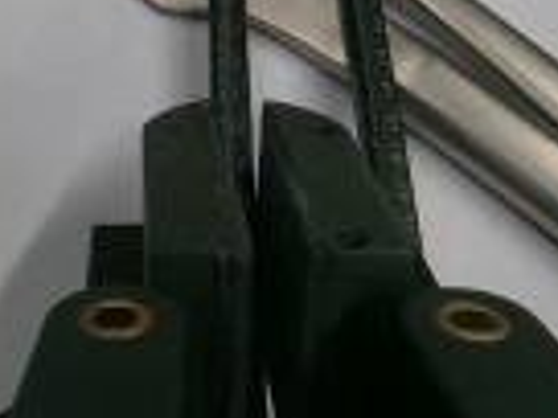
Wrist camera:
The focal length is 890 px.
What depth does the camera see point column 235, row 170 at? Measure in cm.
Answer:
9.6 centimeters.
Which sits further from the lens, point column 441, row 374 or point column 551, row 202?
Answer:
Point column 551, row 202.
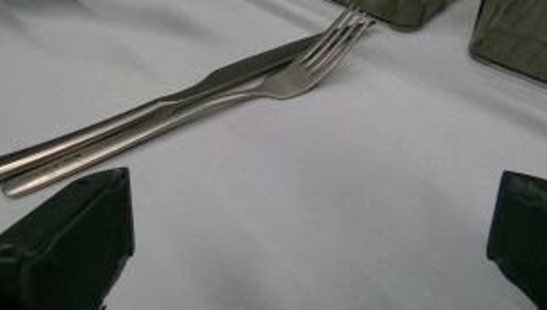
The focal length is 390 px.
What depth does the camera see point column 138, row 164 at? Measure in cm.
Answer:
18.4 centimeters.
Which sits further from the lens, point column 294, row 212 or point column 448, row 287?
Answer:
Point column 294, row 212.
